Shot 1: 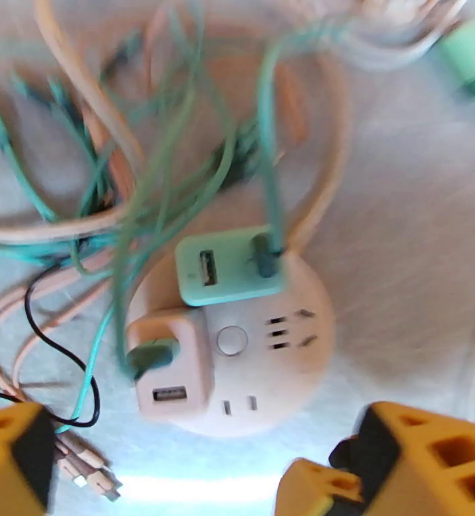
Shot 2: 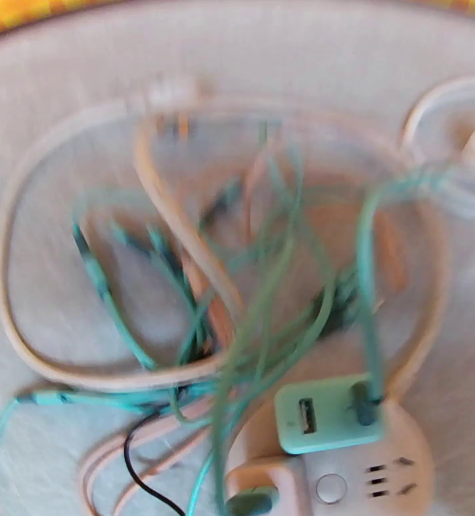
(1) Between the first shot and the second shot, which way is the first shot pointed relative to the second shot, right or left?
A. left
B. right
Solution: B
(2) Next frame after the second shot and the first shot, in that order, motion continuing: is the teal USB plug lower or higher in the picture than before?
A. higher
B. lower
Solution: A
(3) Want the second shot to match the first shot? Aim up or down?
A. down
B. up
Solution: A
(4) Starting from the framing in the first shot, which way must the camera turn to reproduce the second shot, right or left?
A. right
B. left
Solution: B
